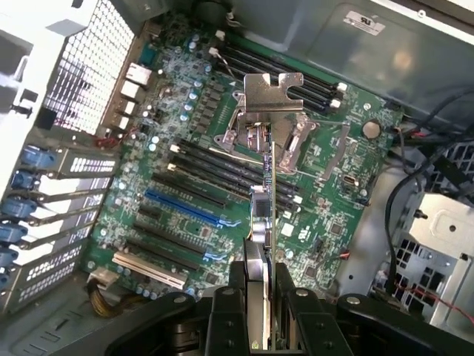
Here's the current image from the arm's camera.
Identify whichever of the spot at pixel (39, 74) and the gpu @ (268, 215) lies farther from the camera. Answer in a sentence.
Checking the spot at pixel (39, 74) against the gpu @ (268, 215), the farther from the camera turns out to be the spot at pixel (39, 74).
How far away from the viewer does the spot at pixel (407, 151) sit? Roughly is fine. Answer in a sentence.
Looking through the camera, the spot at pixel (407, 151) is about 14in away.
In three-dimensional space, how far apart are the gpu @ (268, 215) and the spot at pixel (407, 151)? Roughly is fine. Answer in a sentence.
The real-world distance between the gpu @ (268, 215) and the spot at pixel (407, 151) is approximately 11in.
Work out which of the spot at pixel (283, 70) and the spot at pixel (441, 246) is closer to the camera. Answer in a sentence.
Of the spot at pixel (441, 246) and the spot at pixel (283, 70), the one nearer the lens is the spot at pixel (441, 246).
